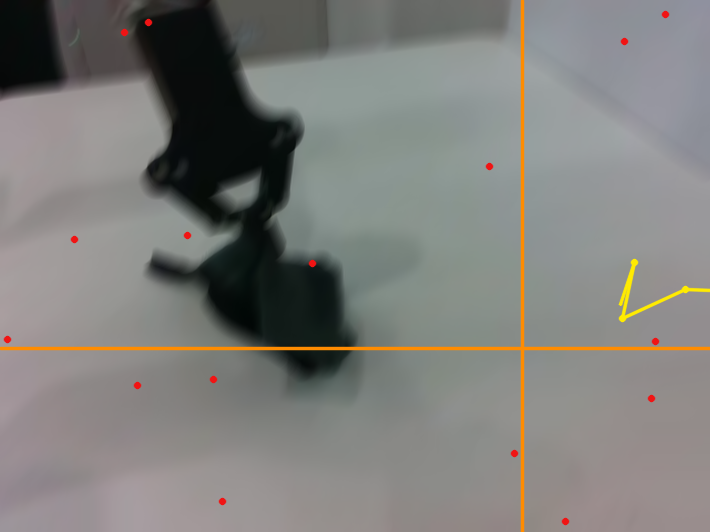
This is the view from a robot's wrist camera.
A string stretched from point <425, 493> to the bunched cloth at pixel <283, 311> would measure 12 cm.
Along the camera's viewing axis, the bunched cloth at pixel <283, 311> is 37 cm out.
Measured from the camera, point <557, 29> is 72 cm away.
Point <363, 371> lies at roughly 40 cm from the camera.
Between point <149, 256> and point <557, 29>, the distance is 50 cm.
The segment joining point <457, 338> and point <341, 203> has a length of 17 cm.
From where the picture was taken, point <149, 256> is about 48 cm away.
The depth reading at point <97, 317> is 43 cm.
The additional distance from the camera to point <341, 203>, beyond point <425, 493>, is 20 cm.
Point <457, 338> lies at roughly 42 cm from the camera.
